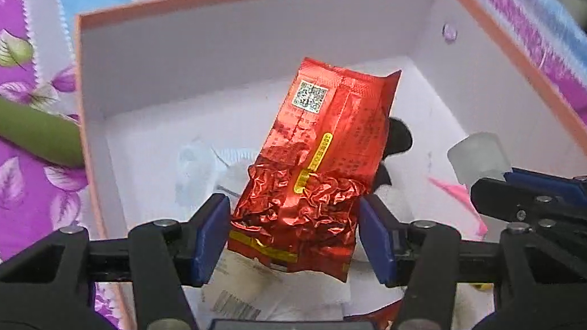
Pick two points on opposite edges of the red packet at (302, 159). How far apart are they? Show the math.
Actual size ≈ 4.5 cm
Edges: (262, 148), (372, 180)
Size in pixels = √((372 - 262)² + (180 - 148)²) = 115 px
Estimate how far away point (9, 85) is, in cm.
33.1
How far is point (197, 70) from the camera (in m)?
0.350
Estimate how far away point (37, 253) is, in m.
0.075
